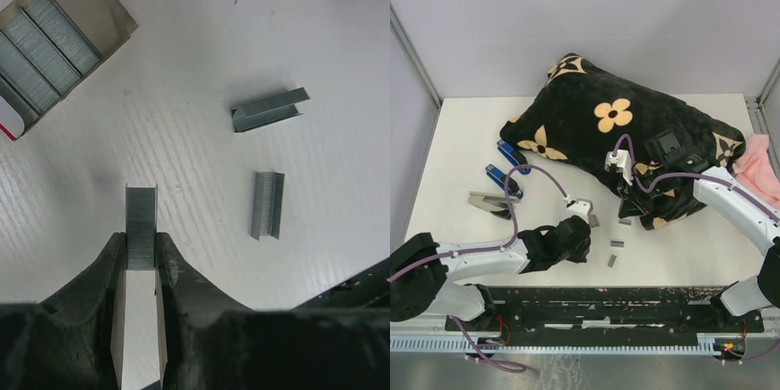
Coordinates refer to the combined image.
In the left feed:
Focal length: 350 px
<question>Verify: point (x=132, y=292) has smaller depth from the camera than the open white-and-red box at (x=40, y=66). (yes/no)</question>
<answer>no</answer>
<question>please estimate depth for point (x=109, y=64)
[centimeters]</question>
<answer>around 15.7 centimeters</answer>
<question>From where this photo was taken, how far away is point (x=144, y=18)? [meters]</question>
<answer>around 0.160 meters</answer>
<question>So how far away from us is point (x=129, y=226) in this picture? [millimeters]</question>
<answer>around 145 millimeters</answer>
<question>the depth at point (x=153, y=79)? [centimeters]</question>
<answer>around 16.6 centimeters</answer>
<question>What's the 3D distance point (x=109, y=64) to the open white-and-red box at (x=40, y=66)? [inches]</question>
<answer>around 1.2 inches</answer>
